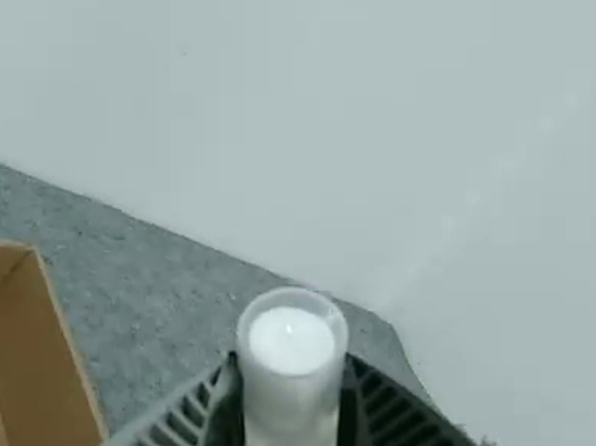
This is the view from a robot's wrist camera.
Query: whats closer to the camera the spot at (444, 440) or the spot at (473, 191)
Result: The spot at (444, 440).
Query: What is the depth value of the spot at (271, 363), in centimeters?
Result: 12.2 centimeters.
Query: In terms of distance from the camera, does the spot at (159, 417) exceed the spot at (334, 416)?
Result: No.
